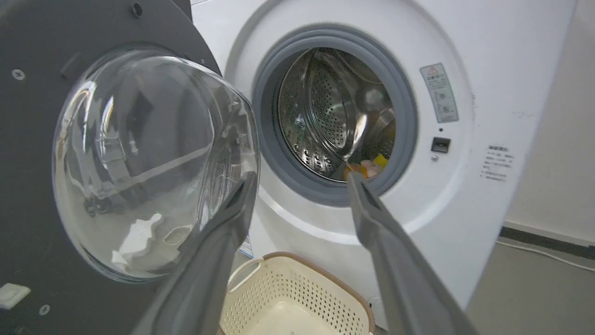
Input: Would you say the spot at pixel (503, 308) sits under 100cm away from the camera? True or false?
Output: True.
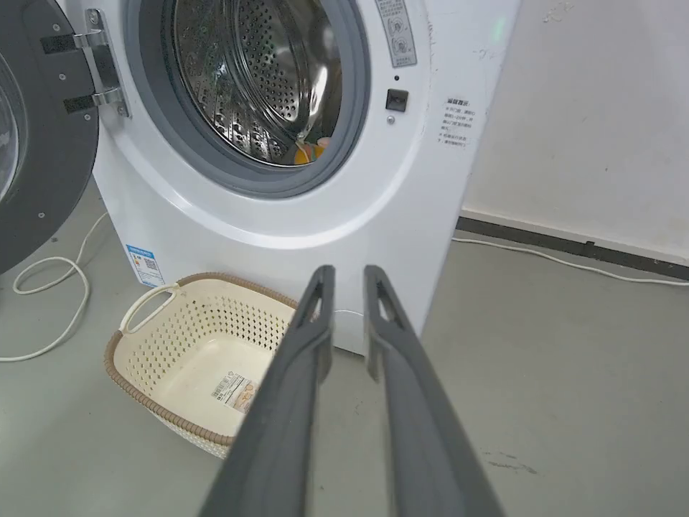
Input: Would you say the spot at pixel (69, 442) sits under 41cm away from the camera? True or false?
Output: False.
